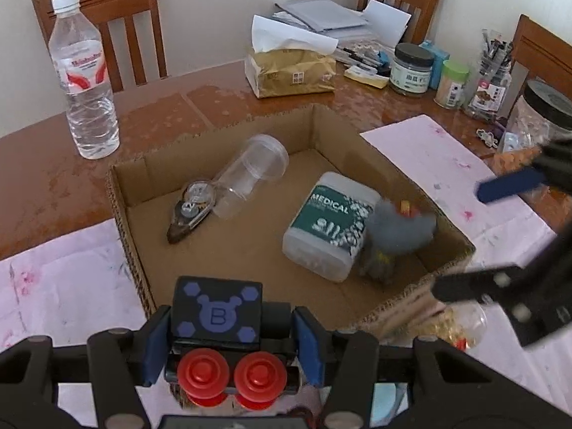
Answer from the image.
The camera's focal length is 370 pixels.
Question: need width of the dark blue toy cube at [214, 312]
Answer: Approx. 3.3 centimetres.

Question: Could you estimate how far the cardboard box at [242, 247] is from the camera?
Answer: Approx. 34.9 centimetres.

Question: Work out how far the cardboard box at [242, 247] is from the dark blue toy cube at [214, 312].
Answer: Approx. 21.5 centimetres.

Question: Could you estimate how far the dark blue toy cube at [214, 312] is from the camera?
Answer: Approx. 13.5 centimetres.

